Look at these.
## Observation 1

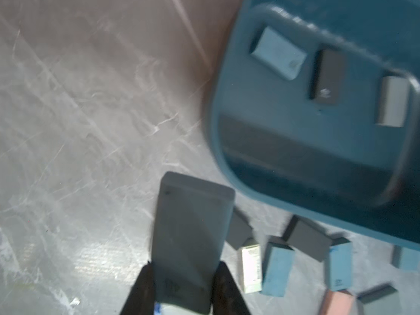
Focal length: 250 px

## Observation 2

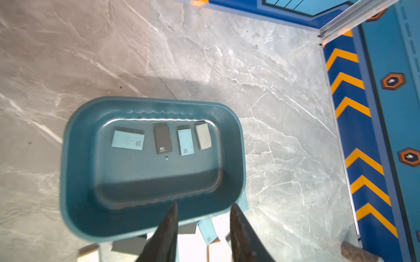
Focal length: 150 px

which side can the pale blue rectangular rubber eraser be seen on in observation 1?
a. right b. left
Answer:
a
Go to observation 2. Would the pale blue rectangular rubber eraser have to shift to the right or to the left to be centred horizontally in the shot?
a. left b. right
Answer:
b
